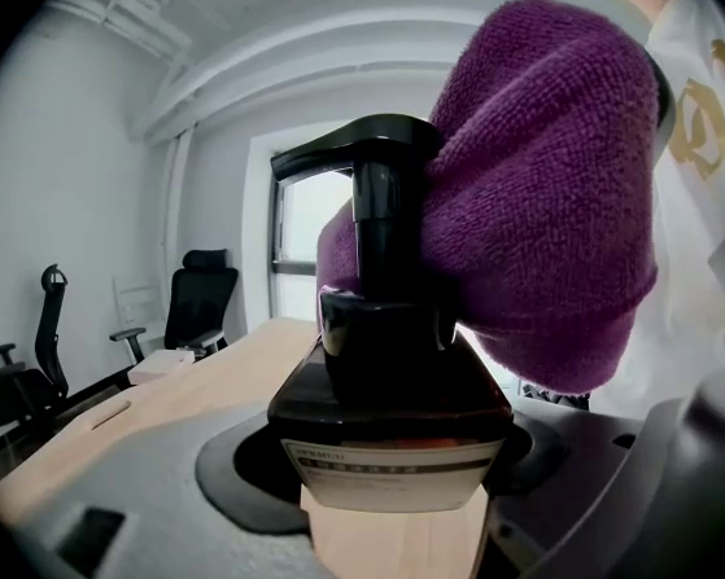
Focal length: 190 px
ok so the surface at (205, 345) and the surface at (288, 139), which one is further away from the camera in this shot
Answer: surface at (288, 139)
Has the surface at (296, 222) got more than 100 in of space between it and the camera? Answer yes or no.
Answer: No
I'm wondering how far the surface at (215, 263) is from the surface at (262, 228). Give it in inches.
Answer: 16.0
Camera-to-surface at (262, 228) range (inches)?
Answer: 53.0
